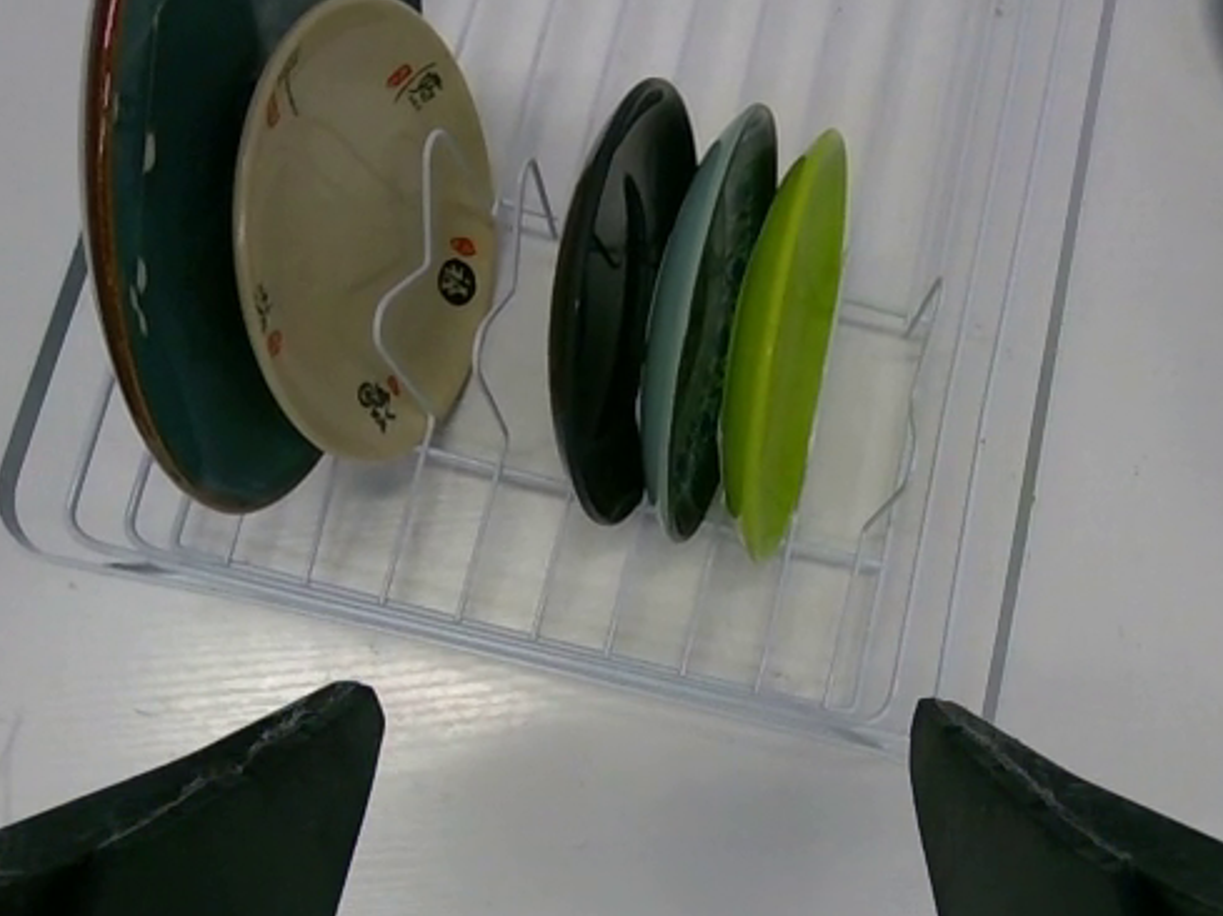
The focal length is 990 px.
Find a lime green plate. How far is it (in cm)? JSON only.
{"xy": [796, 264], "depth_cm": 29.1}
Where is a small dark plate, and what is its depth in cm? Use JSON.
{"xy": [631, 193], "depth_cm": 29.5}
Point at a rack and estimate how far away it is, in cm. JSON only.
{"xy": [959, 96], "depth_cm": 46.4}
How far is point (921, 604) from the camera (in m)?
0.432
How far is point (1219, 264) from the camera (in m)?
0.474
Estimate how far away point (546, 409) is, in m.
0.415
